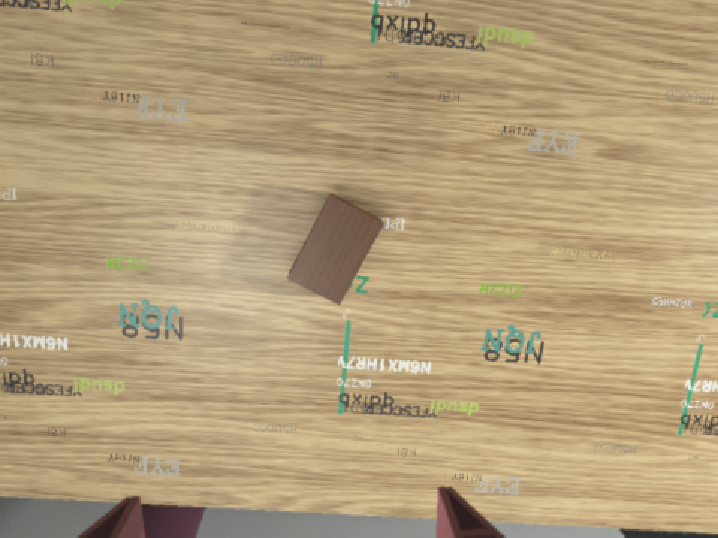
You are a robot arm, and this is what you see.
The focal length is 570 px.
Operator: Give the depth of point (356, 380) relative to the camera. Measure in mm. Answer in a sentence.
Robot: In this image, the depth of point (356, 380) is roughly 465 millimeters.
Operator: Would you say point (685, 413) or point (231, 3) is farther from the camera? Answer in a sentence.
Robot: Of the pair point (685, 413) and point (231, 3), the one farther out is point (685, 413).
Operator: Please give distance of the block located at (335, 248) from point (356, 380). Measure in mm. Answer in a sentence.
Robot: Going straight from the block located at (335, 248) to point (356, 380) covers 117 millimeters.
Operator: Where along the depth axis is the block located at (335, 248), counting from the camera? Measure in mm. Answer in a sentence.
Robot: The camera sees the block located at (335, 248) at a depth of 415 millimeters.
Operator: Say the depth of point (558, 286). Measure in mm. Answer in a sentence.
Robot: The distance between the lens and point (558, 286) is 455 millimeters.
Operator: How far is point (162, 480) from me, looking through this camera? Measure in mm. Answer in a sentence.
Robot: Judging by eye, point (162, 480) is 476 millimeters from the camera.
Operator: Between point (338, 417) and point (685, 413), what's the distance? Measure in mm. Answer in a sentence.
Robot: The distance separating point (338, 417) and point (685, 413) is roughly 291 millimeters.
